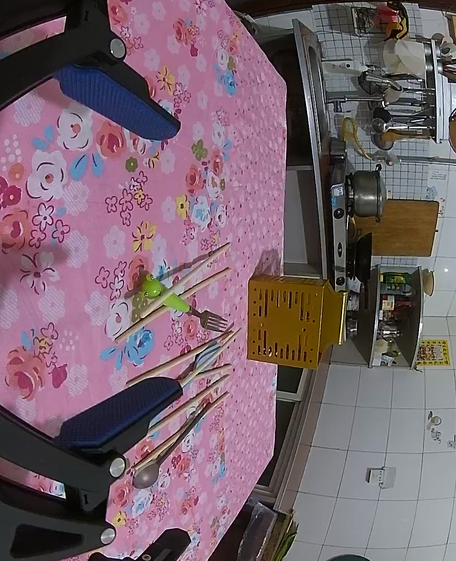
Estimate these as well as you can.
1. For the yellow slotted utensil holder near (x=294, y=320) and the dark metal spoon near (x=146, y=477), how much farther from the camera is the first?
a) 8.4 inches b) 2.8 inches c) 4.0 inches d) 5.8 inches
a
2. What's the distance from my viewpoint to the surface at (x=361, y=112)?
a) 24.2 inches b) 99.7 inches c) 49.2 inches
c
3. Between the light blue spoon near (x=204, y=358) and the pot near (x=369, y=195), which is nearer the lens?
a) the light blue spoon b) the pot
a
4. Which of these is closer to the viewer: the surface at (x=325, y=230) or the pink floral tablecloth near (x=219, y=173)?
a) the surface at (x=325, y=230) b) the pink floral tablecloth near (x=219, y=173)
b
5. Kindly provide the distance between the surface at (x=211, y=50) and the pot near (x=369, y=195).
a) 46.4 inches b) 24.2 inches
a
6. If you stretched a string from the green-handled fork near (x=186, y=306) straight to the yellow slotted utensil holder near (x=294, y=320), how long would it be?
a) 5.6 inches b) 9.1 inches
b
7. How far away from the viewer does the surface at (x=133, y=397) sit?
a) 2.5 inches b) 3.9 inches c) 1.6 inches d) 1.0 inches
b
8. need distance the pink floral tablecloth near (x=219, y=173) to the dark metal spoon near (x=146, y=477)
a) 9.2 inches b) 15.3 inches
b
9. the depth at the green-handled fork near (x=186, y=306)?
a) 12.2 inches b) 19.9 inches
a
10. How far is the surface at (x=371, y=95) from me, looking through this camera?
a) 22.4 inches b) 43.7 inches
b
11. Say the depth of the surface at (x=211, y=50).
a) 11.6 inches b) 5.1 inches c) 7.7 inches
a
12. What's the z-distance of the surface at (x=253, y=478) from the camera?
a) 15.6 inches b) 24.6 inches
b
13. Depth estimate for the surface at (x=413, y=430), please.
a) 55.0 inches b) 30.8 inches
a
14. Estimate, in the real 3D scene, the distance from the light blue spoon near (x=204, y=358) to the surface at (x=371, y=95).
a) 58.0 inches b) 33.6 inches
a
